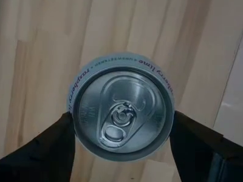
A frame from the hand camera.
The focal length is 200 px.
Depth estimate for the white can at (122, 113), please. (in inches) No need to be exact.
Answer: 4 inches
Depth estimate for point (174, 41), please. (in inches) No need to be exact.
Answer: 10 inches
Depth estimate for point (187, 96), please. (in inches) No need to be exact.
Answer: 11 inches
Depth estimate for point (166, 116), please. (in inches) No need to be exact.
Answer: 4 inches
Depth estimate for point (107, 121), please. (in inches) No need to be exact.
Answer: 4 inches
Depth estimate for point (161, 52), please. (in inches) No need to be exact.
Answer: 10 inches
